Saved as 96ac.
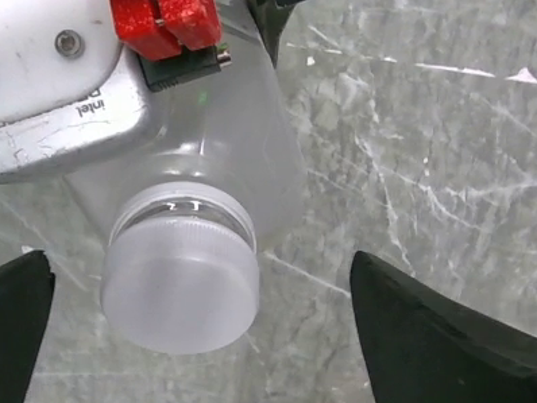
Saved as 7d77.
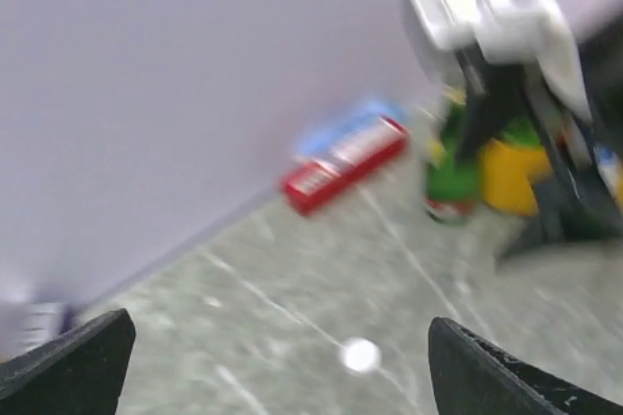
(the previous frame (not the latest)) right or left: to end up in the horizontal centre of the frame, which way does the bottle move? right
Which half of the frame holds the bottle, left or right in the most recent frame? right
